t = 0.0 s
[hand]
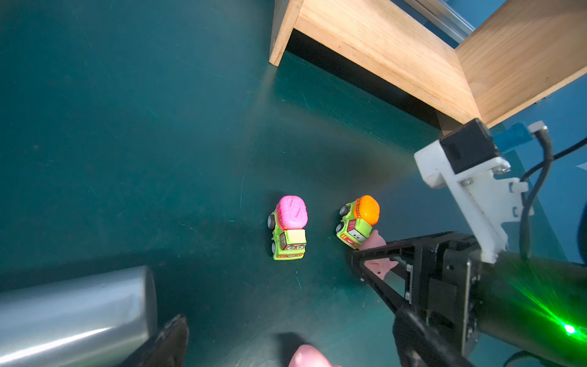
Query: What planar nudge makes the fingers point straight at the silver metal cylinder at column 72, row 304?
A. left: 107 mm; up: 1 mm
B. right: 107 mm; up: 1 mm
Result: A
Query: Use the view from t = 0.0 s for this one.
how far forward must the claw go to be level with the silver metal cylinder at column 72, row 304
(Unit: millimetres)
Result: 10 mm
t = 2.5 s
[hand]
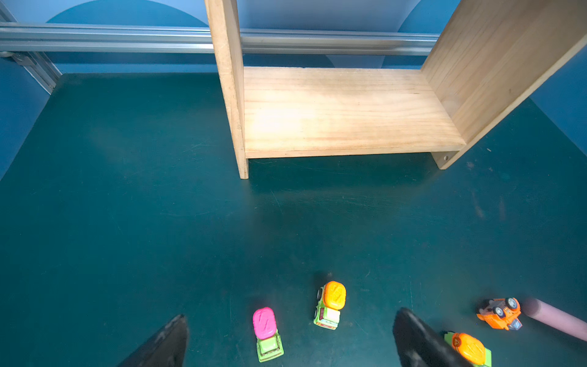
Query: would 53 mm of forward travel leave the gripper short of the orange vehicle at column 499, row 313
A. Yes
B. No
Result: A
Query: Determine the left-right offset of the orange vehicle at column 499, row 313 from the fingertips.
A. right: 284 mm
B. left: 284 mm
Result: A
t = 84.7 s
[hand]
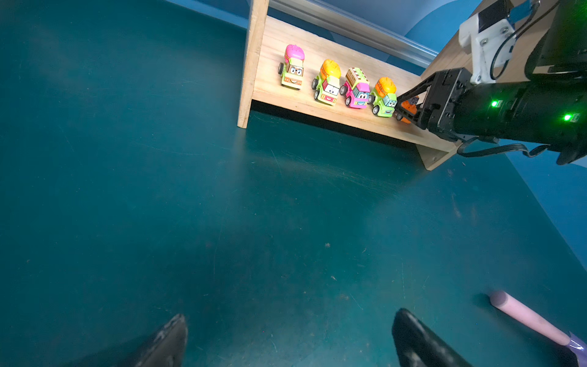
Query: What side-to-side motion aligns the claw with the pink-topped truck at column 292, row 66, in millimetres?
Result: right: 8 mm
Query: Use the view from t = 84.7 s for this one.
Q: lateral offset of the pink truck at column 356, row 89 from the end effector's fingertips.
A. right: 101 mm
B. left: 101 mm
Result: A
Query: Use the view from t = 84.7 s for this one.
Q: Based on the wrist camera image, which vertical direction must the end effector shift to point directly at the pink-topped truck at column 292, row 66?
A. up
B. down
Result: A
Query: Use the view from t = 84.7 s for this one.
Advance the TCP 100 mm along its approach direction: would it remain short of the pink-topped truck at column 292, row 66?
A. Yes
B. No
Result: A
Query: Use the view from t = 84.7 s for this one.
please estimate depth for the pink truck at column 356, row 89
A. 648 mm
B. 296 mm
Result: B
